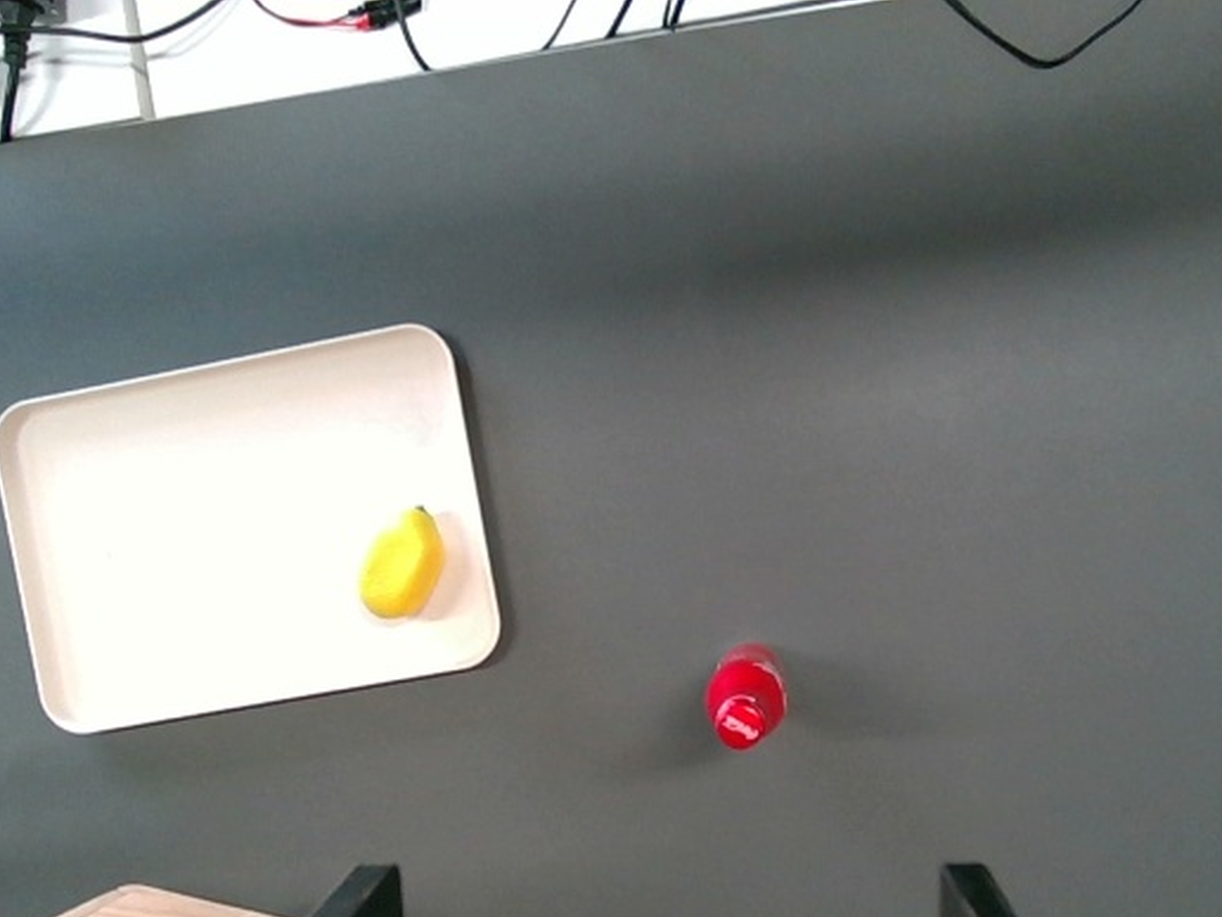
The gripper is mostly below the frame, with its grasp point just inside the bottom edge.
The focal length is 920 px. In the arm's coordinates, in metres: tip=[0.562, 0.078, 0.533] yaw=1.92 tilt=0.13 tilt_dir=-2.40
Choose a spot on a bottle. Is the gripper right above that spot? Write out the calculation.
Bottle: at (747, 690)
Where the gripper would land: (745, 628)
Gap right in the image ≈ 0.004 m
Gap up in the image ≈ -0.027 m
Image right, in the arm's axes = (cos(yaw), sin(yaw)) = (cos(1.92), sin(1.92)) = (-0.342, 0.940)
Image up, in the arm's axes = (-sin(yaw), cos(yaw)) = (-0.940, -0.342)
Move = gap right × image right + gap up × image up = 0.004 × (-0.342, 0.940) + (-0.027) × (-0.940, -0.342) = (0.024, 0.013) m
Target = tip + move = (0.562, 0.078) + (0.024, 0.013) = (0.586, 0.091) m
Distance to move = √(0.024² + 0.013²) = 0.027 m
Lined up (within 0.02 m)? 0.027 ≥ 0.02, so no
